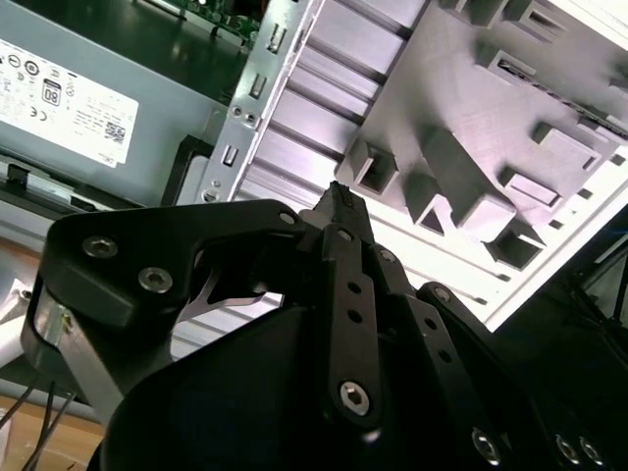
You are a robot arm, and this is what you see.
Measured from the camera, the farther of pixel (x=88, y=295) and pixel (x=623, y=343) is pixel (x=623, y=343).
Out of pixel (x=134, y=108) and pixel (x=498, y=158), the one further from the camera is pixel (x=498, y=158).
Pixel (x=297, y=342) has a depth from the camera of 0.082 meters.
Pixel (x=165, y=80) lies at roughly 0.191 meters from the camera.
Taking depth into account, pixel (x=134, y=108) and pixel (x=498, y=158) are 0.308 meters apart.
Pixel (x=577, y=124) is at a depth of 0.338 meters.
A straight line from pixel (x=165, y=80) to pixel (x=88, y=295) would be 0.151 meters long.
